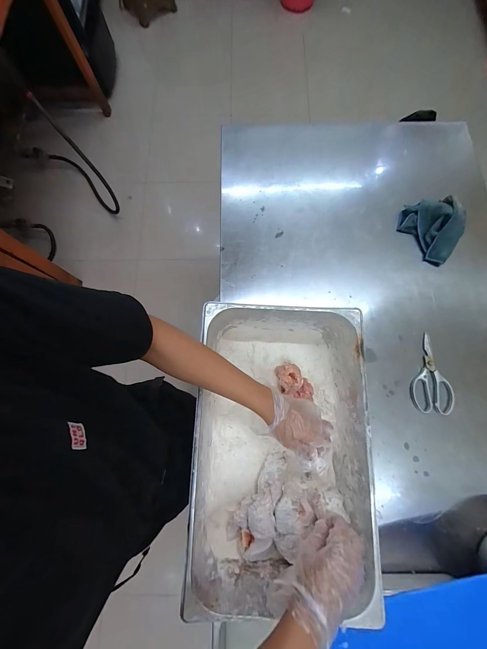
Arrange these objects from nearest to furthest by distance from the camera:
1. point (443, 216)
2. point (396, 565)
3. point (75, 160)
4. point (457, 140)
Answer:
1. point (396, 565)
2. point (443, 216)
3. point (457, 140)
4. point (75, 160)

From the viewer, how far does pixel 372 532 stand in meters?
0.433

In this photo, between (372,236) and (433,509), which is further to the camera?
(372,236)

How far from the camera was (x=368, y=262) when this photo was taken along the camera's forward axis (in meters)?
0.699

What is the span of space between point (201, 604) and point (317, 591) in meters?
0.192

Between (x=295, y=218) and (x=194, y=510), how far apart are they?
73.8cm

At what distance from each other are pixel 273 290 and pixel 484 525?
712 millimetres

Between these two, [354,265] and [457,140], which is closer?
[354,265]

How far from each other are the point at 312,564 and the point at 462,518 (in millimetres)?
423

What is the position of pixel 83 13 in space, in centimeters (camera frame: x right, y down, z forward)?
(-66.9, -130.5, 103.7)

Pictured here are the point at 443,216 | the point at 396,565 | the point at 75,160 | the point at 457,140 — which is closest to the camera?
the point at 396,565

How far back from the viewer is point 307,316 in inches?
20.96

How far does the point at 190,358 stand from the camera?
385 mm

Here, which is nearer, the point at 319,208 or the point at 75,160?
the point at 319,208

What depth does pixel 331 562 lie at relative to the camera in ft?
1.191

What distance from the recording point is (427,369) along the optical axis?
618 mm

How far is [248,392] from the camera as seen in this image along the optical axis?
418 millimetres

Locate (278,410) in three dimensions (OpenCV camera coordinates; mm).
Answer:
(62, 151, 434)

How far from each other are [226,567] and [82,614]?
323 mm

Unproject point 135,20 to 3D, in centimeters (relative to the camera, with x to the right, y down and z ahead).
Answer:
(-60.1, -170.0, 138.0)

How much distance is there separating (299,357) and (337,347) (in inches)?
3.70

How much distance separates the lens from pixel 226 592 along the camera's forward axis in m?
0.424

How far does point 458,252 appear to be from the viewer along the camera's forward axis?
0.717 m
